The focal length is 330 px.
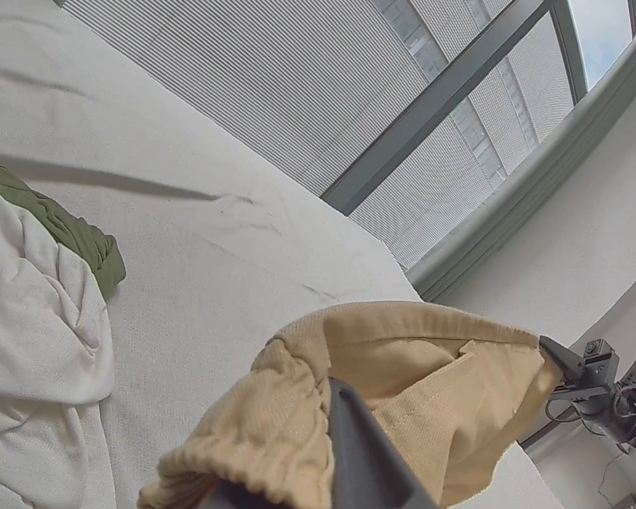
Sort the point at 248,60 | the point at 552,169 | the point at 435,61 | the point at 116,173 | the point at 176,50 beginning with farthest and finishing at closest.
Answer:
the point at 552,169 > the point at 435,61 > the point at 248,60 > the point at 176,50 > the point at 116,173

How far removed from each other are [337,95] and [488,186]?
1.127 metres

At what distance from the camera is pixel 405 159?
4.857 feet

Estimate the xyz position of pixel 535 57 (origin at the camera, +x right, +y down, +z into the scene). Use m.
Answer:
(1.174, -1.009, 1.370)

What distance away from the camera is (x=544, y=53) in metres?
1.372

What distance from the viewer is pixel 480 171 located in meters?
1.722

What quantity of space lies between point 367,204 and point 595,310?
4.906 feet

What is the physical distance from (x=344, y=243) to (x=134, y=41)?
98.7 cm

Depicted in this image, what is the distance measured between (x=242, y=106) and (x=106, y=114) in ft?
2.425

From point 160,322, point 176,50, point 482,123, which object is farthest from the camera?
point 482,123

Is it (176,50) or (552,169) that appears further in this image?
(552,169)

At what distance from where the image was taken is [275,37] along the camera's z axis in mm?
1024

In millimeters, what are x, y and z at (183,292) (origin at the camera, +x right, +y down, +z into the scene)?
(-161, 48, 380)

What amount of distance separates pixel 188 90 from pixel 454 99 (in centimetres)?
112.3

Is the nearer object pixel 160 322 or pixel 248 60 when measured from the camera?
pixel 160 322

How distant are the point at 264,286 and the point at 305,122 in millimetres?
979

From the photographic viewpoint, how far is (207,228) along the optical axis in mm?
520

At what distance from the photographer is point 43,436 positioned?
0.146 m

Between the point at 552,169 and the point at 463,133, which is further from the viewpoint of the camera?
the point at 552,169

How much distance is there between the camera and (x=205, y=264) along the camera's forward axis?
453 mm

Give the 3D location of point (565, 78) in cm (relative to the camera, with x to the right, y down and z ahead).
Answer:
(154.0, -102.6, 155.3)

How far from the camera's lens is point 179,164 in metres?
0.576

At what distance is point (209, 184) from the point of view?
2.030 ft
